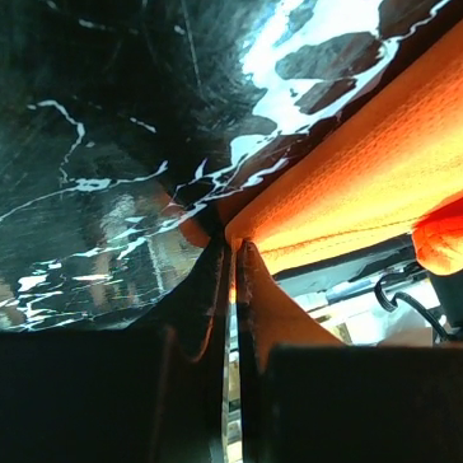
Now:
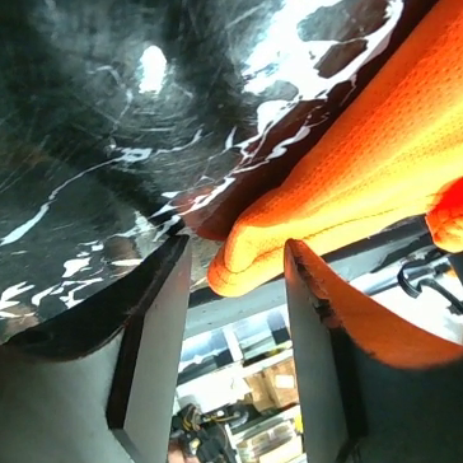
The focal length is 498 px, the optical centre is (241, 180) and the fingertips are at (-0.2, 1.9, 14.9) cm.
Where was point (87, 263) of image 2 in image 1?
[44, 279]
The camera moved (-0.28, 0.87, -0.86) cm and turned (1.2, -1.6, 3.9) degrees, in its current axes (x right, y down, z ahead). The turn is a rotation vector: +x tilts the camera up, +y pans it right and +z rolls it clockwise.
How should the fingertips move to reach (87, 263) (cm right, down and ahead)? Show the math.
Same point in image 1: (44, 279)
Lens distortion: small
Corrected for the turn = (44, 279) rotated by (-1.2, 1.6, -3.9) degrees = (66, 301)
Shift in y = 301 - 263 = 38 px
Pixels from centre = 301 - 180 = 121 px
Depth = (focal length × move down - pixels from centre × move ahead) / shift = (498 × 0.87 - 121 × (-0.86)) / 38 = (433.26 - (-104.06)) / 38 = 537.32 / 38 = 14.1 cm
Right of the camera = (x - centre x) × depth / focal length = (87 - 241) × 14.1 / 498 = -4.4 cm
Down from the camera = (y - centre y) × depth / focal length = (263 - 180) × 14.1 / 498 = 2.4 cm
From the fingertips = (right, down, depth) - fingertips = (-4.4, 2.4, 14.1) - (-0.2, 1.9, 14.9) = (-4.2, 0.5, -0.8) cm
Between the fingers? maybe
